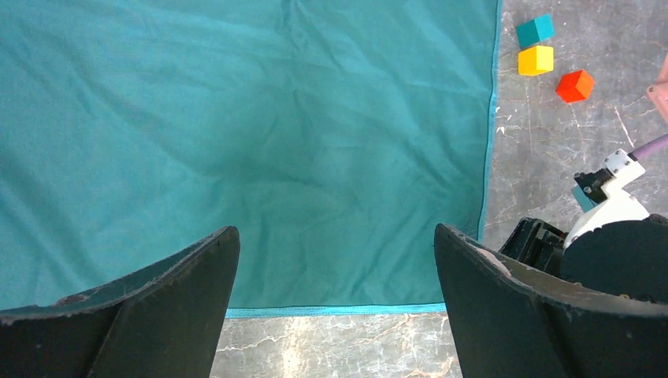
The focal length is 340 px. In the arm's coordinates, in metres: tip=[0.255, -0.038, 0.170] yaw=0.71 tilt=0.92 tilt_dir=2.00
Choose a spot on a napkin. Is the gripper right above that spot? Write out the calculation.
Napkin: pixel (253, 134)
Going straight down, the gripper lands at: (274, 209)
Error right in the picture ≈ -0.018 m
Error up in the picture ≈ 0.066 m
Picture right, in the arm's axes = (cos(yaw), sin(yaw)) = (cos(0.71), sin(0.71)) = (0.758, 0.652)
Picture up, in the arm's axes = (-sin(yaw), cos(yaw)) = (-0.652, 0.758)
Move = error right * picture right + error up * picture up = -0.018 * (0.758, 0.652) + 0.066 * (-0.652, 0.758) = (-0.057, 0.038) m
New position = tip + move = (0.255, -0.038) + (-0.057, 0.038) = (0.198, 0.000) m
Length of the move = sqrt((-0.057)^2 + 0.038^2) = 0.069 m
Lined up (within 0.02 m)? 0.069 >= 0.02, so no
